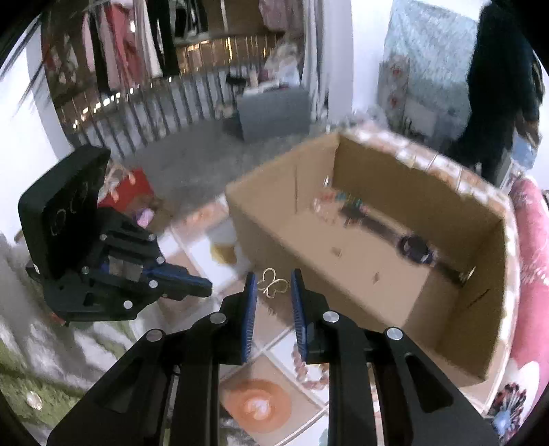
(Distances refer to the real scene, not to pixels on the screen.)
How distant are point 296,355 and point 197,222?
26.6cm

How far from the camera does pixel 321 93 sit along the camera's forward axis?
1620 millimetres

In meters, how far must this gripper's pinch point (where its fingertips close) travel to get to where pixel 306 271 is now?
0.04

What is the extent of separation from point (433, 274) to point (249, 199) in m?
0.29

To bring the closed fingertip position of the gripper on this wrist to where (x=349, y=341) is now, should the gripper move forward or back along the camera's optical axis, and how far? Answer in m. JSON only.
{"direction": "back", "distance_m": 0.062}

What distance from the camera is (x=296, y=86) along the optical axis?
139.1cm

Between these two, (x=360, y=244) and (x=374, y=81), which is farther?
(x=374, y=81)

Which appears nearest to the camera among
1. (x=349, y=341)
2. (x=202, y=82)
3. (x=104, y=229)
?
(x=349, y=341)

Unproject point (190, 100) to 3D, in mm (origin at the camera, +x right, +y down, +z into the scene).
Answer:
(-949, -1468, 2007)

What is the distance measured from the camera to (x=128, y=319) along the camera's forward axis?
124 millimetres

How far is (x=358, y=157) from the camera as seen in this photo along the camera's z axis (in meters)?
0.30

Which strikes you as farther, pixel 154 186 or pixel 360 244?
pixel 154 186

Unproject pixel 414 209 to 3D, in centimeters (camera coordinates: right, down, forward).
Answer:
(21.6, -2.5, 26.5)

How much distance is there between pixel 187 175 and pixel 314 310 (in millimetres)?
1481

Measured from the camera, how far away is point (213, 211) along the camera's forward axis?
0.37m

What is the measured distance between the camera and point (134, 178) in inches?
40.46

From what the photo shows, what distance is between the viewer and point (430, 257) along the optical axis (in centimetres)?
24.5

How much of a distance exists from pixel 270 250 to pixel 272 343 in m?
0.11

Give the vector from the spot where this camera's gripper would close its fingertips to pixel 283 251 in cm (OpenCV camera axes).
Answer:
(0.8, -1.5, 4.6)

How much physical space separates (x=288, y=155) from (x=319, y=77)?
1787 mm

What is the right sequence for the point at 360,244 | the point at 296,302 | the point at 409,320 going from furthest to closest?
the point at 360,244, the point at 409,320, the point at 296,302

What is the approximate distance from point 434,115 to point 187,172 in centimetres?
222.9

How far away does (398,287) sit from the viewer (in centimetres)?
23.6

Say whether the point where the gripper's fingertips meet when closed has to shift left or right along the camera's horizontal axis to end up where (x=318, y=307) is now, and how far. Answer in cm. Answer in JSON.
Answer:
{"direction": "right", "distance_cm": 2.0}

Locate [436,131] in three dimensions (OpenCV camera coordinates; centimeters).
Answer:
(154.0, -89.4, 137.3)

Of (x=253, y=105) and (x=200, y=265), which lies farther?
(x=253, y=105)

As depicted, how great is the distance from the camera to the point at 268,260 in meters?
0.23
